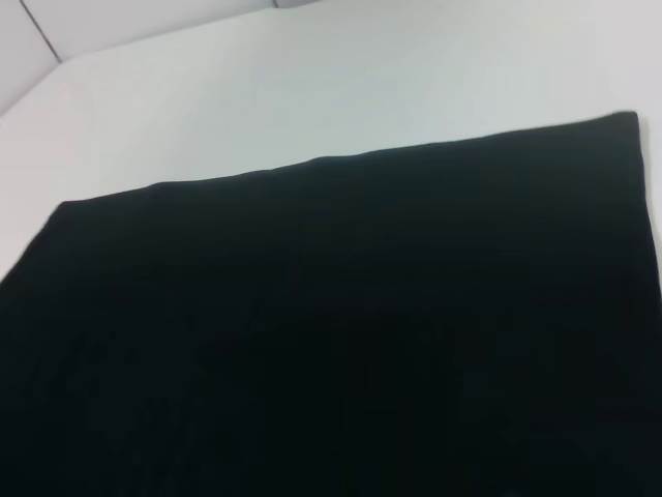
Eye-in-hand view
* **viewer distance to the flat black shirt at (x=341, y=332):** 0.387 m
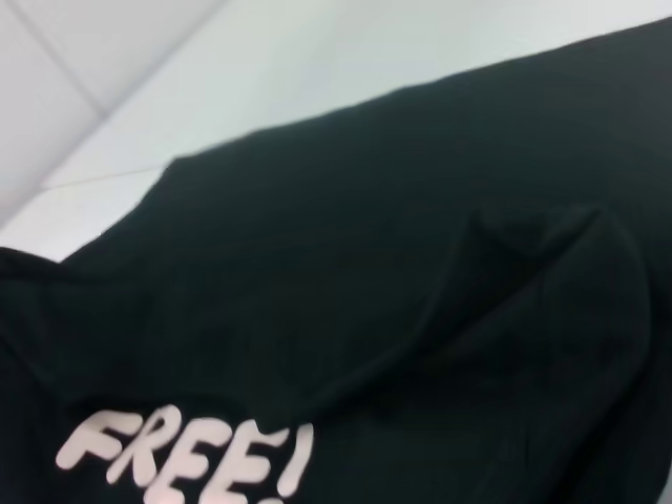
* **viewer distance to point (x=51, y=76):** 0.971 m
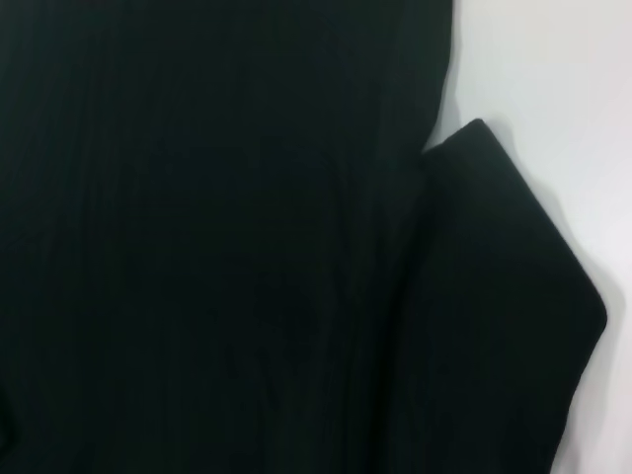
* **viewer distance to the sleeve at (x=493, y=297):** 0.244 m
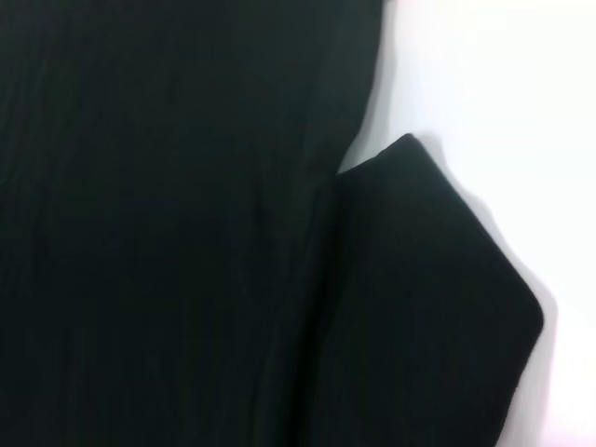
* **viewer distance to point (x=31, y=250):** 0.340 m
